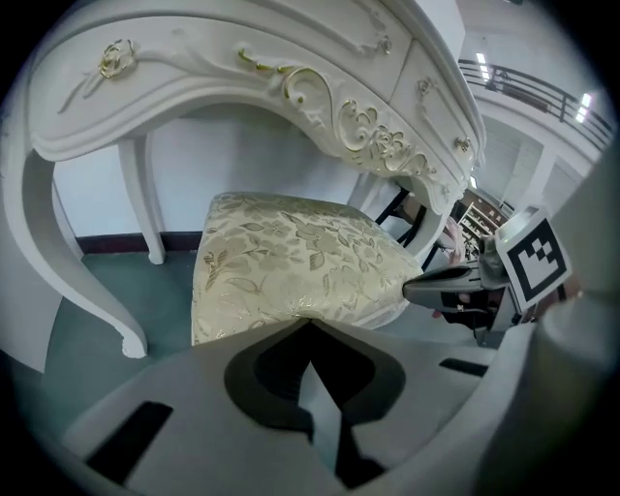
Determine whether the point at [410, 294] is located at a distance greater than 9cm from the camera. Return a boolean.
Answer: true
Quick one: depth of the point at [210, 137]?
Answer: approx. 34.9cm
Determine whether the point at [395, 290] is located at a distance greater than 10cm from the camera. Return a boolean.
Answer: true
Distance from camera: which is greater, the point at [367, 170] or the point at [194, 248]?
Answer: the point at [194, 248]
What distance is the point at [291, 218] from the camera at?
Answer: approx. 18.2cm
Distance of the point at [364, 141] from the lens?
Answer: approx. 13.8cm
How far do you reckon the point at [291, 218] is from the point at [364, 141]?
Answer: approx. 12.6cm
